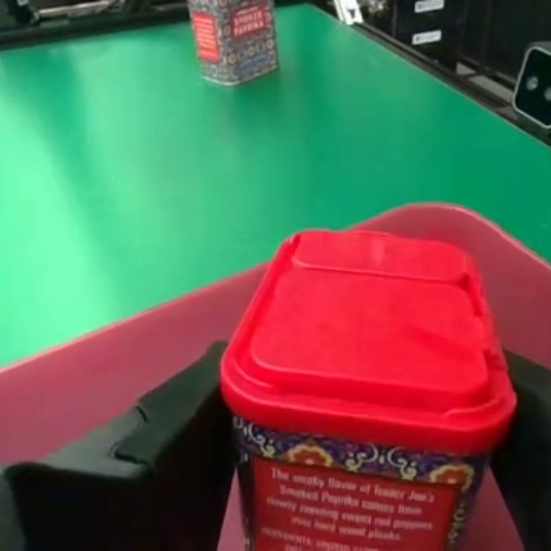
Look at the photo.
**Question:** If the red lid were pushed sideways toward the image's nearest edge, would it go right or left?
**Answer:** right

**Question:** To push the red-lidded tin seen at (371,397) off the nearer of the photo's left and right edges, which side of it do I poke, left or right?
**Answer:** left

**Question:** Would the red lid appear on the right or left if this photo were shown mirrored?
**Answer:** left

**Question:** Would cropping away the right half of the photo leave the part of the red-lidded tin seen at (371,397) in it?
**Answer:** no

